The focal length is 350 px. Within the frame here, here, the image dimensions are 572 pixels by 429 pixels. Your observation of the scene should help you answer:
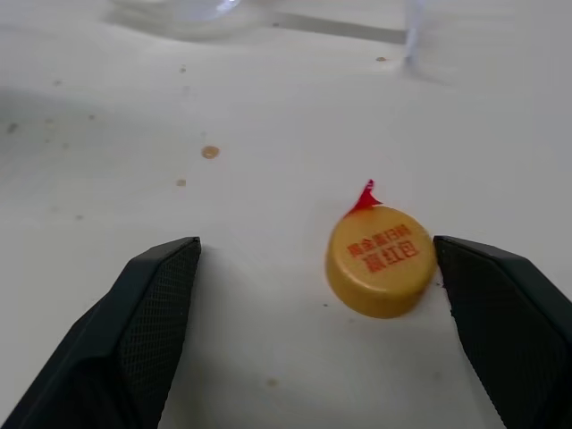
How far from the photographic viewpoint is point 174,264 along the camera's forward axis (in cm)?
8.2

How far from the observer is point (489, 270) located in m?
0.076

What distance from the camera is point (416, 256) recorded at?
9.4 cm

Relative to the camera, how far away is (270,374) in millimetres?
89

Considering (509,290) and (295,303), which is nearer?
(509,290)

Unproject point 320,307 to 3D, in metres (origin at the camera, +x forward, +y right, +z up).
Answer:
(0.100, 0.011, -0.027)

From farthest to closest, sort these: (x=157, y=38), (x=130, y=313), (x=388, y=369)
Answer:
(x=157, y=38), (x=388, y=369), (x=130, y=313)

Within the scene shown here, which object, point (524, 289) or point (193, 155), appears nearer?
point (524, 289)

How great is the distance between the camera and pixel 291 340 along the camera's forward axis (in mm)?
94

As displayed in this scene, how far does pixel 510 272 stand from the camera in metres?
0.071

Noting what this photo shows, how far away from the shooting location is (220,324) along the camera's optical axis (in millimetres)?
96

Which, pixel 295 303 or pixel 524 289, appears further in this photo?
pixel 295 303

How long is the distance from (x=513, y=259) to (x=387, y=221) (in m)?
0.033

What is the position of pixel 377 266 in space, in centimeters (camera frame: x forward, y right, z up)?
(9.2, 2.5, -1.4)

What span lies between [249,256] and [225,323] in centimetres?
2.1

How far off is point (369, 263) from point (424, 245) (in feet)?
0.055

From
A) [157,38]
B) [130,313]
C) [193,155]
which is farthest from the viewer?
[157,38]

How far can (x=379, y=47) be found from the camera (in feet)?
0.581

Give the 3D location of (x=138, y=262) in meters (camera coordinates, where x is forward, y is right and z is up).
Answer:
(0.074, -0.030, -0.011)

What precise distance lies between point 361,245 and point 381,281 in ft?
0.036

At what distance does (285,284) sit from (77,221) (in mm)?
73

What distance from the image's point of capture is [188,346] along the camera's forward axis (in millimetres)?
92

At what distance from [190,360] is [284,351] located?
2.4cm
